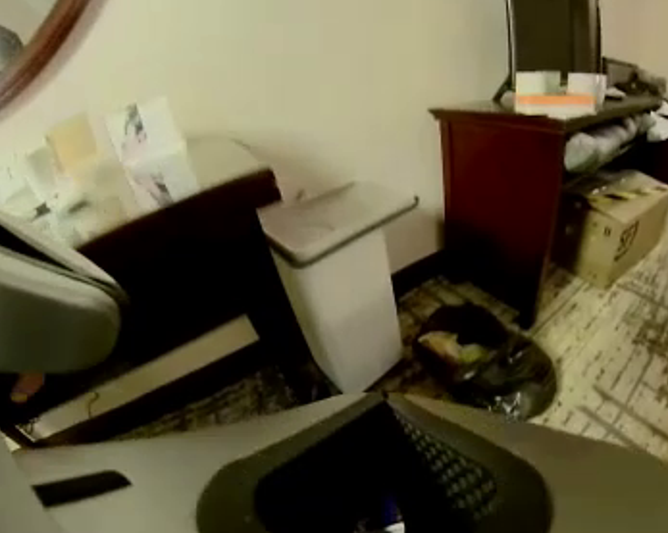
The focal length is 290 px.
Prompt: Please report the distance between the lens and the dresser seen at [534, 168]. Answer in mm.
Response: 595mm

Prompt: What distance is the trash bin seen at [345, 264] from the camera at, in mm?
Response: 615mm

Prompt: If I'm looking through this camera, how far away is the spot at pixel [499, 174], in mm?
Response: 707mm

